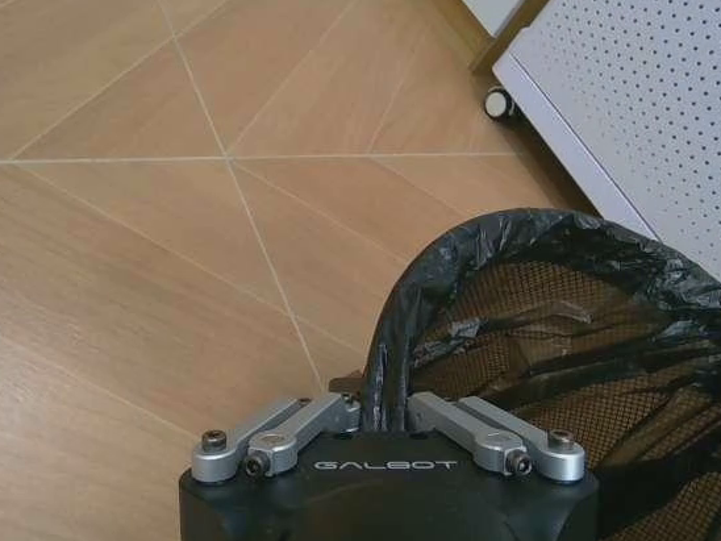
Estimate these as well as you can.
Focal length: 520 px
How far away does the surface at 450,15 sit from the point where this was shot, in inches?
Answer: 42.1 inches.
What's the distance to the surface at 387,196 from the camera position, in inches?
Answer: 26.9 inches.
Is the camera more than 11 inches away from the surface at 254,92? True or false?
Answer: True.
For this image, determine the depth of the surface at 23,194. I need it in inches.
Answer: 18.0 inches.
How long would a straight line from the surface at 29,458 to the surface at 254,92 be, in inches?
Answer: 19.7 inches.
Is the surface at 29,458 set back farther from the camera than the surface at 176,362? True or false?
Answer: False.
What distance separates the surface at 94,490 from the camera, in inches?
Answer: 14.4 inches.
